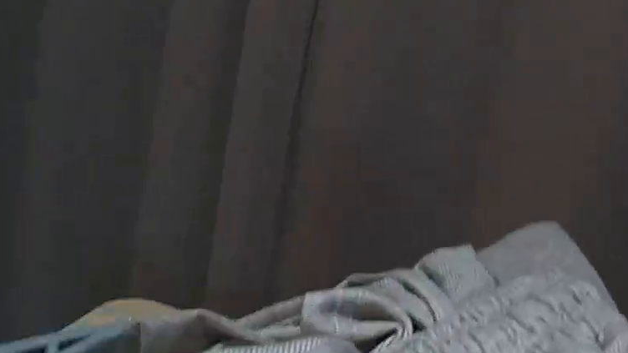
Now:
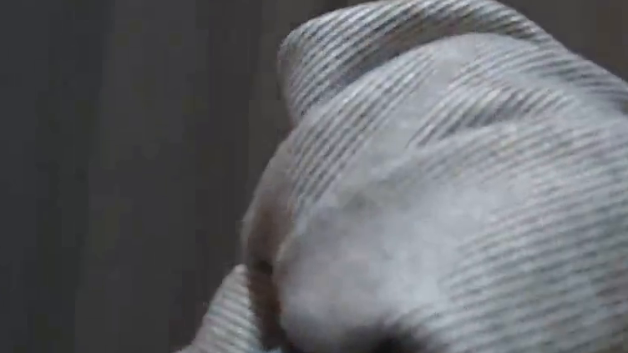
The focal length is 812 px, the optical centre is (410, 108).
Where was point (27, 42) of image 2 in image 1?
out of view
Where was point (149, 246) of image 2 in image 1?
out of view
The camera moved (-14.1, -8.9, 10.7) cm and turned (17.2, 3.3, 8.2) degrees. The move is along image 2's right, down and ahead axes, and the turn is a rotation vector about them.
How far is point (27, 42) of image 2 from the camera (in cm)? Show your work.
Match in image 1: out of view, so can't triangulate
Depth by eye ≈ 94.2 cm
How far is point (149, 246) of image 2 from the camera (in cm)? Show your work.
Match in image 1: out of view, so can't triangulate
Depth by eye ≈ 87.5 cm
